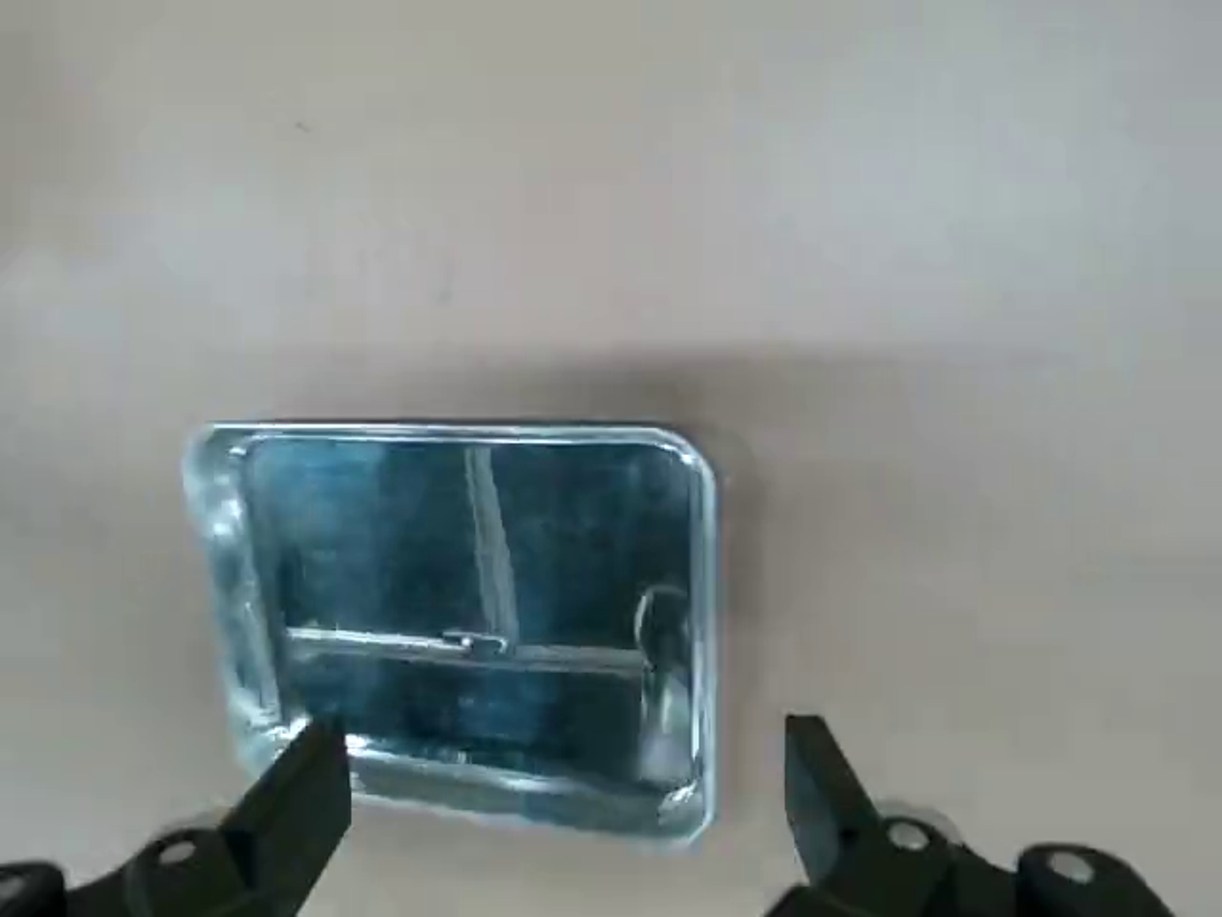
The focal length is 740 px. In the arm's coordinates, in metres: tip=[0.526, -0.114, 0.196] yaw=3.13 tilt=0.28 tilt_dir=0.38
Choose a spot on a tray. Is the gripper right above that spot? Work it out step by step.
Tray: pixel (457, 619)
Spot straight below the gripper: (700, 495)
Gap right in the picture ≈ -0.123 m
Gap up in the picture ≈ -0.073 m
Picture right, in the arm's axes = (cos(yaw), sin(yaw)) = (cos(3.13), sin(3.13)) = (-1.000, 0.012)
Picture up, in the arm's axes = (-sin(yaw), cos(yaw)) = (-0.012, -1.000)
Move = gap right × picture right + gap up × picture up = -0.123 × (-1.000, 0.012) + (-0.073) × (-0.012, -1.000) = (0.124, 0.072) m
Goal = tip + move = (0.526, -0.114) + (0.124, 0.072) = (0.650, -0.042) m
Distance to move = √(0.124² + 0.072²) = 0.143 m
Lined up (within 0.02 m)? 0.143 ≥ 0.02, so no
